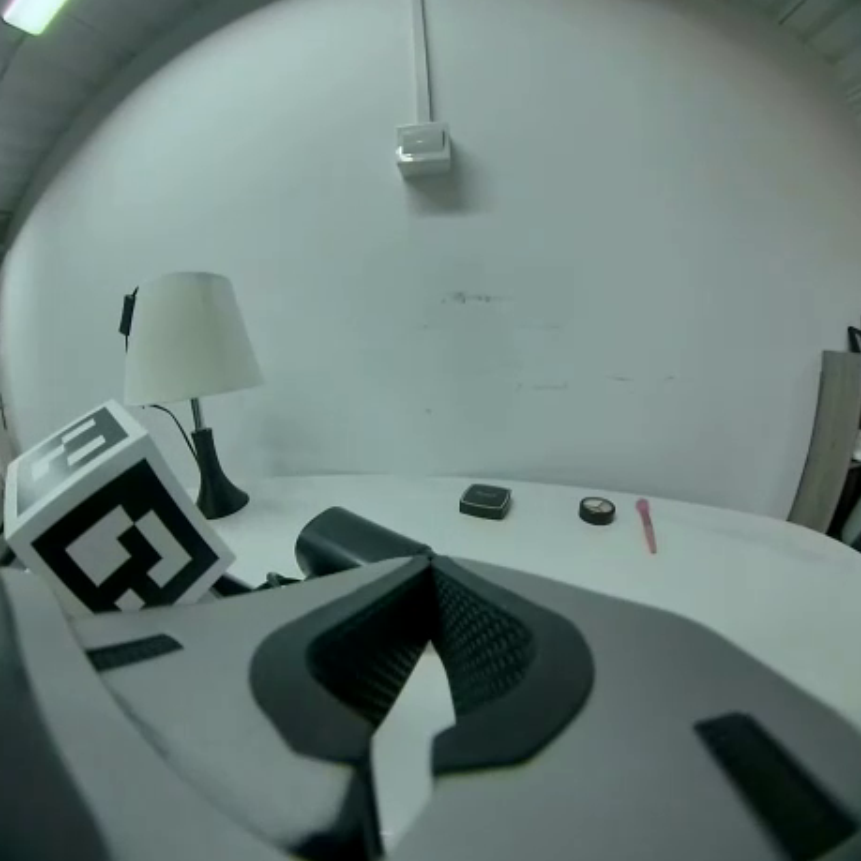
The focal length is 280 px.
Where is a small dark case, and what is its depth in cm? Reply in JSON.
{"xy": [486, 499], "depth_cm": 38.1}
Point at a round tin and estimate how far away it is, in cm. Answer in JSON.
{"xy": [597, 511], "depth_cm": 33.0}
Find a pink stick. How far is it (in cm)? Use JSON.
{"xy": [648, 528], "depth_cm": 30.0}
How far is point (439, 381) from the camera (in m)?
0.468
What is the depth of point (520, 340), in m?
0.438
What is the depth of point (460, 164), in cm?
38.5
